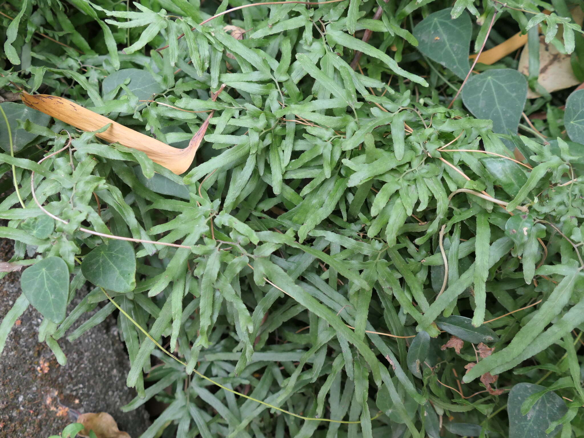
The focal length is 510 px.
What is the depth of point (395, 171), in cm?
33.7
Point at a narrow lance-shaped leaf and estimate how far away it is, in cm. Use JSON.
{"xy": [480, 266], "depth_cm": 32.9}
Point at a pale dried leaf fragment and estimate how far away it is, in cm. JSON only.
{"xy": [119, 131], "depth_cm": 35.4}
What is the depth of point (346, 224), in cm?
36.6
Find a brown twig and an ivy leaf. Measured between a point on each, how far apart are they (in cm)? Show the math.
Brown twig: at (85, 229), depth ≈ 31.7 cm
Ivy leaf: at (497, 98), depth ≈ 38.0 cm
Gap in the image plane ≈ 29.8 cm
Depth gap = 38.0 - 31.7 = 6.3 cm
Total distance = √(gap in the image plane² + depth gap²) = √(29.8² + 6.3²) = 30.5 cm
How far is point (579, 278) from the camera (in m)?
0.32
